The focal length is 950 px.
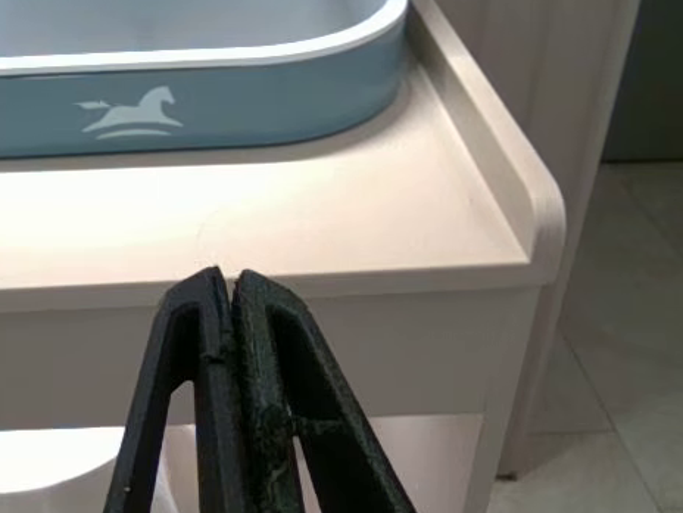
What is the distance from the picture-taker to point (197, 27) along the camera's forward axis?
72.8 cm

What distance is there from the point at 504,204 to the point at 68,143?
241 mm

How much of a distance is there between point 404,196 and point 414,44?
7.20 inches

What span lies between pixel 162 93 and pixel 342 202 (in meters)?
0.119

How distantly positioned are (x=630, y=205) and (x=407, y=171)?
1.738 metres

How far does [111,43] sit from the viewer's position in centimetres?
69.4

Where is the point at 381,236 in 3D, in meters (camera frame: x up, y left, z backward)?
(0.009, -0.017, -0.498)

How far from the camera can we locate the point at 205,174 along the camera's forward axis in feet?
1.780

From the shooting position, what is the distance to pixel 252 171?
54.8 centimetres

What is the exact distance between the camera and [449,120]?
60.3cm

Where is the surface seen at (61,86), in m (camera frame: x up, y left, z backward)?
(0.095, 0.157, -0.532)

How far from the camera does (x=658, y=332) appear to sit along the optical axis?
73.73 inches

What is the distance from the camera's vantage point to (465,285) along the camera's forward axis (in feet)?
1.593

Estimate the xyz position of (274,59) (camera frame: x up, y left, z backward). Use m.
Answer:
(0.106, 0.039, -0.545)

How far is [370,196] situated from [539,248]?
9.6 cm

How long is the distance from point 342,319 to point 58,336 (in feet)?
0.463

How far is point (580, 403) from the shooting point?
67.35 inches

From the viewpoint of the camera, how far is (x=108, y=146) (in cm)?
55.4
